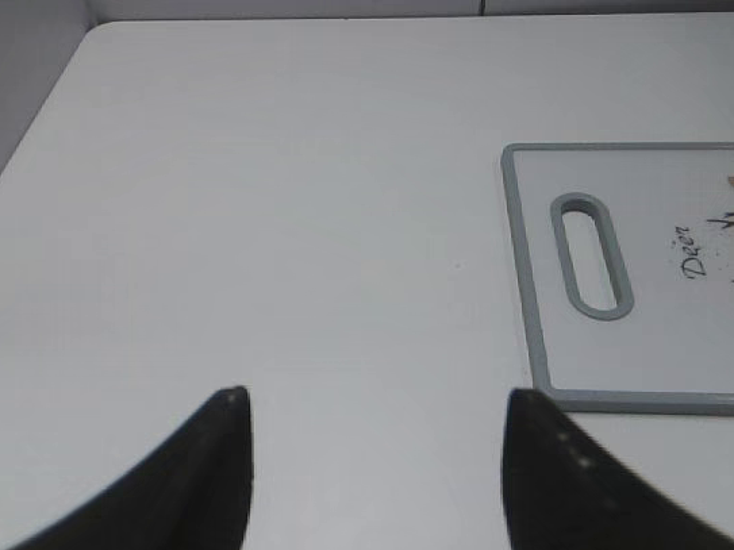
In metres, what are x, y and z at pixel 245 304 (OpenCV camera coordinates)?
(-0.080, 0.020, 0.437)

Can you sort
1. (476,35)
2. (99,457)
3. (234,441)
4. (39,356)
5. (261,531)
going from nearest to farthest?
(234,441) < (261,531) < (99,457) < (39,356) < (476,35)

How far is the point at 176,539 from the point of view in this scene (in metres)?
0.078

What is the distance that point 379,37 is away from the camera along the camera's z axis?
2.103 feet

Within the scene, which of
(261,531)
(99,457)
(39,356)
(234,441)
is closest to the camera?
(234,441)

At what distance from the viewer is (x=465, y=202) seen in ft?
1.605

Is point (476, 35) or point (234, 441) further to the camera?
point (476, 35)

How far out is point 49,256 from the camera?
18.59 inches

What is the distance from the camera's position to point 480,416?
14.89 inches

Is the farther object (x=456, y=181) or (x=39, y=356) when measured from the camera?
(x=456, y=181)

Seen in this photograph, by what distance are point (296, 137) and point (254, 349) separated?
0.684 ft

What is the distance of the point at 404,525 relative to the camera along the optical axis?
342 millimetres

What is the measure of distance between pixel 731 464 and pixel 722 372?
5.3 centimetres

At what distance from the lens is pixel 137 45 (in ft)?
2.131

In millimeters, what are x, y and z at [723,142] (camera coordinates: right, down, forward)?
(269, -100, 504)

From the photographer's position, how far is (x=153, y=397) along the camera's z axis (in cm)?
39.5

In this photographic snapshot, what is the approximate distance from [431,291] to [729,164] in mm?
249

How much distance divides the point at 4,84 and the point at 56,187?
0.328 ft

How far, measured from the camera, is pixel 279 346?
1.359 feet

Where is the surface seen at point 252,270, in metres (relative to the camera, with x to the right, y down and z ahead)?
(-0.079, -0.003, 0.456)

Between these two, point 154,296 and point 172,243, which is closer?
point 154,296

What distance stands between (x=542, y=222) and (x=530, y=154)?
0.236ft

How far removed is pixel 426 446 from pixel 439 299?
103 millimetres
